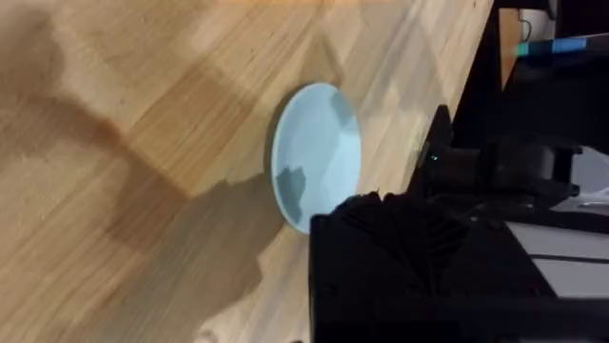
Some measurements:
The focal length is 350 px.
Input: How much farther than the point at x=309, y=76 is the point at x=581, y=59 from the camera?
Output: 68.7 inches.
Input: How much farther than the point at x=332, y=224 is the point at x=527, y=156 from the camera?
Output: 8.4 inches.
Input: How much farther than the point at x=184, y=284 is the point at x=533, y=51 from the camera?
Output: 76.3 inches.
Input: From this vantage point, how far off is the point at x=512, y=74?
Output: 82.3 inches.
